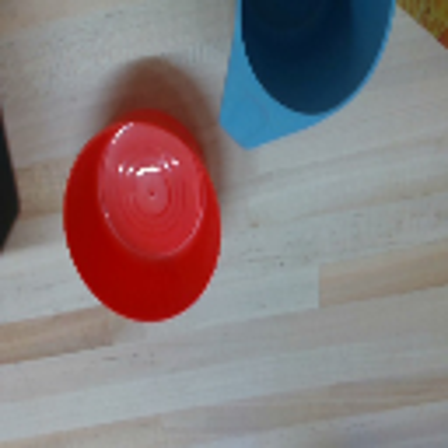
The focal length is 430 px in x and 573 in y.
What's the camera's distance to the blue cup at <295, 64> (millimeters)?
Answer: From the lens, the blue cup at <295, 64> is about 285 millimeters away.
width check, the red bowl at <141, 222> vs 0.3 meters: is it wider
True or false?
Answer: False.
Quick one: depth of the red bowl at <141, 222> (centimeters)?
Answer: The camera is separated from the red bowl at <141, 222> by 37.0 centimeters.
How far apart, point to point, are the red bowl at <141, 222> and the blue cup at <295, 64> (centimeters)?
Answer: As the crow flies, the red bowl at <141, 222> to the blue cup at <295, 64> is 16.4 centimeters.
